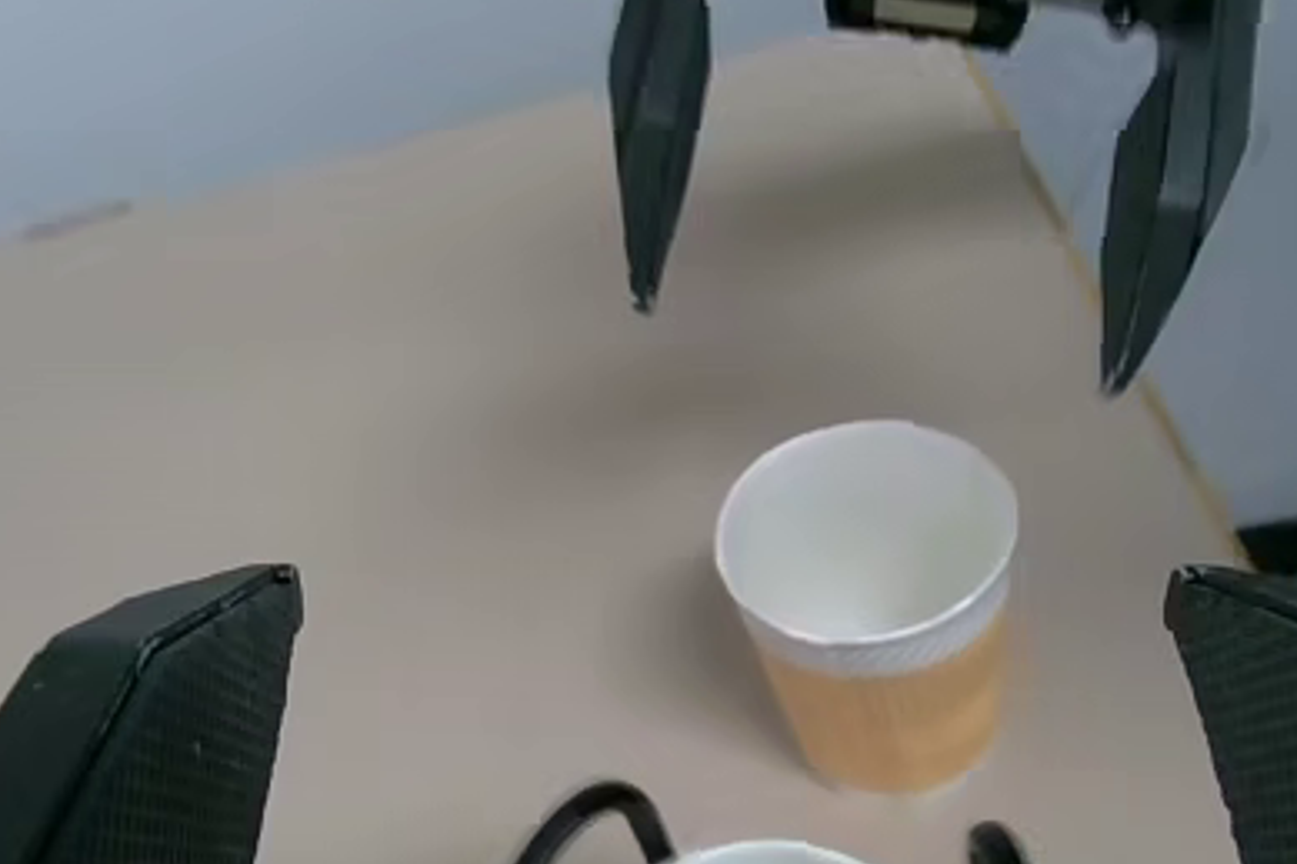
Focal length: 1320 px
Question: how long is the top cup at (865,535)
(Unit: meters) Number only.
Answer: 0.095

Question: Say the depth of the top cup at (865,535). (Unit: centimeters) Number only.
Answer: 33.7

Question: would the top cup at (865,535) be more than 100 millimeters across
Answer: no

